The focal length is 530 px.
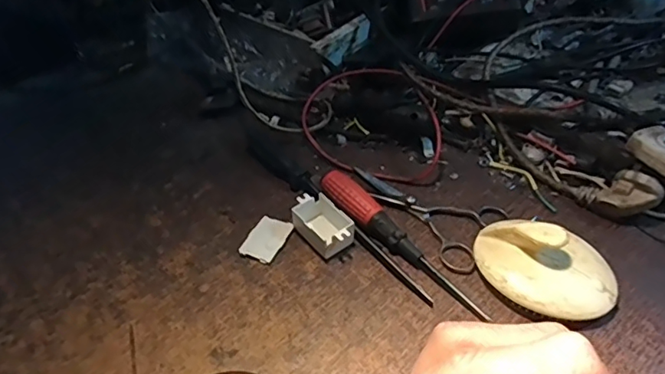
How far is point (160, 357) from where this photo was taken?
32.4cm

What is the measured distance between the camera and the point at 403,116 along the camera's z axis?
1.484ft

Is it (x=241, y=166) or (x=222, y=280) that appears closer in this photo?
(x=222, y=280)

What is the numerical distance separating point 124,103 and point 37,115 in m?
0.084

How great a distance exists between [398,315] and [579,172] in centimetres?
20.4

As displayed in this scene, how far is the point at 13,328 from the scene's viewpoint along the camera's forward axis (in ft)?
1.113

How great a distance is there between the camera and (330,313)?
346 millimetres

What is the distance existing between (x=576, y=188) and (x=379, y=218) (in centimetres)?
16.0

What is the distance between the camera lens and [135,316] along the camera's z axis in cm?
34.5

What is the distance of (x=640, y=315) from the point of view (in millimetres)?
342

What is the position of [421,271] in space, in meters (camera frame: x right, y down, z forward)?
(0.062, 0.059, 0.367)

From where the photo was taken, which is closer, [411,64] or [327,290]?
[327,290]

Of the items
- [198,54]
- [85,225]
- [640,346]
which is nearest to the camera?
[640,346]

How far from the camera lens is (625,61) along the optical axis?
500mm

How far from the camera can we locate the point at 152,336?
13.18 inches

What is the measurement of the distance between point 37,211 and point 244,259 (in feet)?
0.585

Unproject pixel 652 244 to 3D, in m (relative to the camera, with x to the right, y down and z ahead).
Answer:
(0.234, 0.042, 0.385)

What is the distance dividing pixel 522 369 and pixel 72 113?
47.4cm

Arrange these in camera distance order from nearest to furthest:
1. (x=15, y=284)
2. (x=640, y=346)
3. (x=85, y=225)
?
1. (x=640, y=346)
2. (x=15, y=284)
3. (x=85, y=225)

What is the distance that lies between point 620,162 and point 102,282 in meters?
0.403

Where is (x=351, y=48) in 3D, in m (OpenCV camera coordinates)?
(0.020, -0.145, 0.550)

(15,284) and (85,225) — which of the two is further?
(85,225)

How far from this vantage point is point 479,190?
0.429 metres
